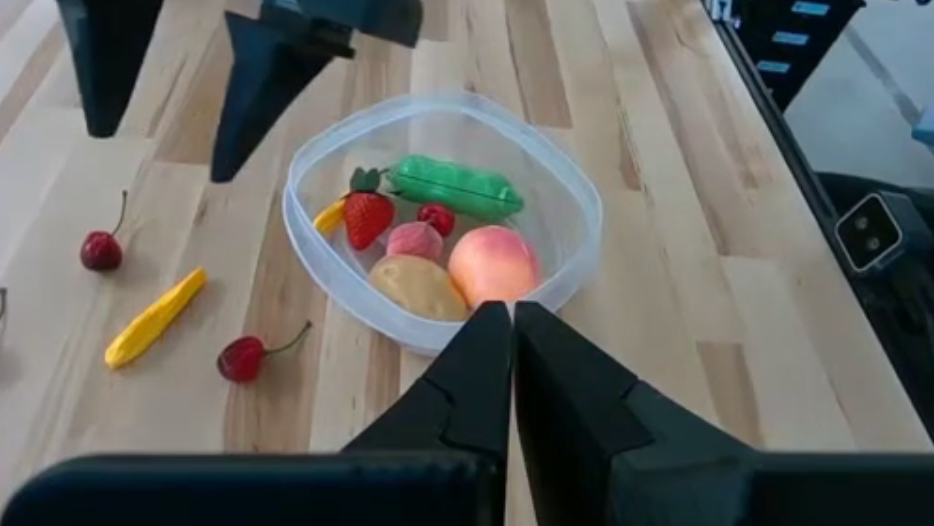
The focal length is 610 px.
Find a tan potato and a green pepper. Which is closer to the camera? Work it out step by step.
Tan potato: pixel (412, 278), depth: about 33.0 cm
Green pepper: pixel (470, 190), depth: about 38.9 cm
Comparison: 33.0 < 38.9
Closer: tan potato
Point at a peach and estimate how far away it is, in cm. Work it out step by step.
Position in the image: (491, 262)
Edge pixels: (457, 284), (531, 247)
Size in the image = sqrt((531 - 457)^2 + (284 - 247)^2) = 83 px
True size: about 4.9 cm
Distance from the camera = focal length * true size / size in the image = 610 * 4.9 / 83 = 36.0 cm
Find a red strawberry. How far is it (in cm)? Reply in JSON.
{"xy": [436, 215], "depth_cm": 37.9}
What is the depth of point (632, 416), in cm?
6.5
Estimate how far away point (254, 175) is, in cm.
40.7
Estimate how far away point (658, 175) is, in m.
0.470
